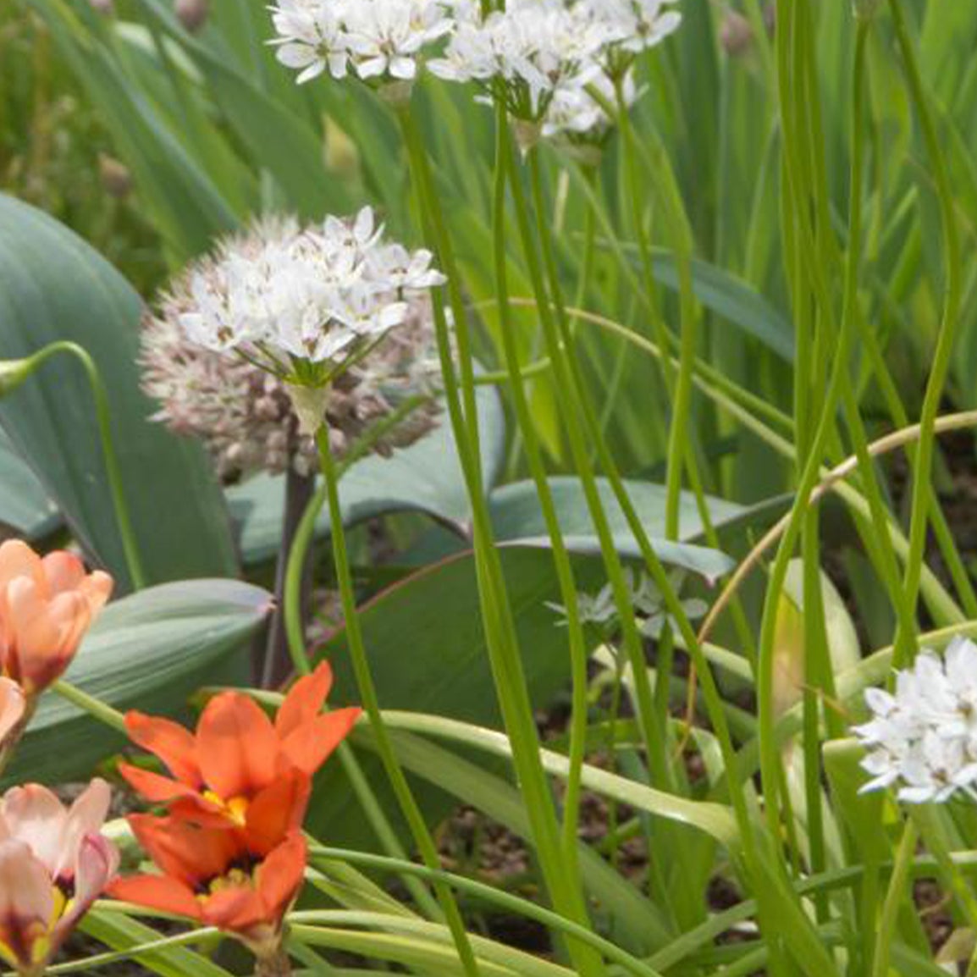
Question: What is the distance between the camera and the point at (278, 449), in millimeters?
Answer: It's roughly 1007 millimeters from the lens.

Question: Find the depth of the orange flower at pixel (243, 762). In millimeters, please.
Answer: It's roughly 785 millimeters from the lens.

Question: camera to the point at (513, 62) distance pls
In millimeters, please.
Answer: Around 795 millimeters.

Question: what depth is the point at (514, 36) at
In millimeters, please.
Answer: It's 798 millimeters away.

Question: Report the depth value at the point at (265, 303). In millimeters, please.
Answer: Roughly 766 millimeters from the viewpoint.

